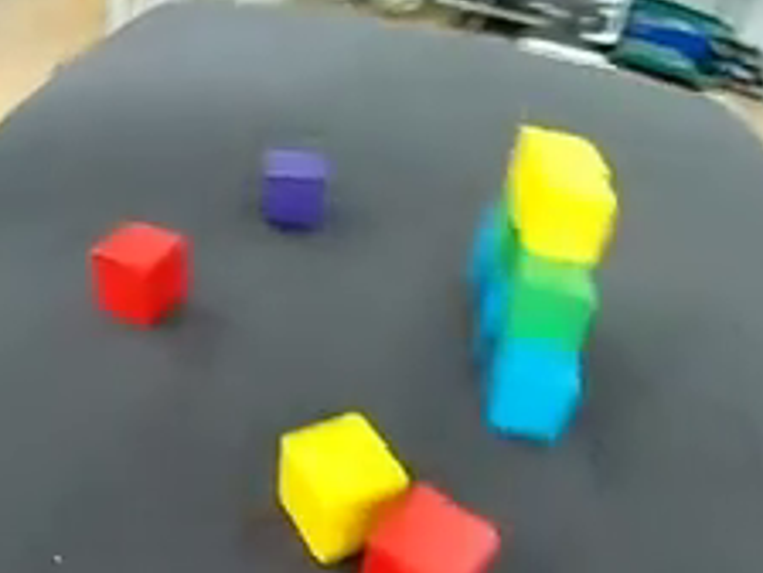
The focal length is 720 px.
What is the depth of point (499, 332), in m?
0.313
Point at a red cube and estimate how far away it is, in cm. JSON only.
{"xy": [427, 554], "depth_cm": 20.6}
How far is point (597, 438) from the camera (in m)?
0.305
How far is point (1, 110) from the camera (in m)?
2.014
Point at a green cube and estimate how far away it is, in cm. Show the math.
Position in the image: (550, 291)
Endpoints: (509, 295), (593, 312)
Size in pixels = √((593 − 509)² + (312 − 295)²) = 86 px
Actual size ≈ 3.3 cm
Distance = focal length × actual size / size in pixels = 720 × 3.3 / 86 = 27.6 cm
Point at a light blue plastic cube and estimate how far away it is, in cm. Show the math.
Position in the image: (533, 390)
Endpoints: (525, 438), (542, 344)
Size in pixels = √((542 − 525)² + (438 − 344)²) = 96 px
Actual size ≈ 3.9 cm
Distance = focal length × actual size / size in pixels = 720 × 3.9 / 96 = 29.2 cm
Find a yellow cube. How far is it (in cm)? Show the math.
Position in the image: (345, 475)
Endpoints: (289, 514), (388, 447)
Size in pixels = √((388 − 289)² + (514 − 447)²) = 120 px
Actual size ≈ 3.9 cm
Distance = focal length × actual size / size in pixels = 720 × 3.9 / 120 = 23.4 cm
